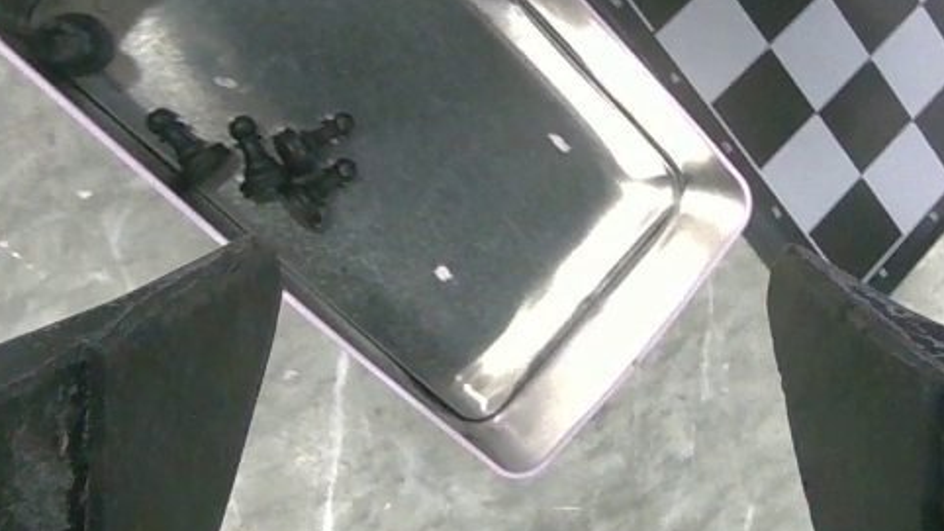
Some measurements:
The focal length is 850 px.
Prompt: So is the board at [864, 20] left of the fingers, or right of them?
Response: right

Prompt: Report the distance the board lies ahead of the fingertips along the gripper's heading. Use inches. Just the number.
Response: 6.2

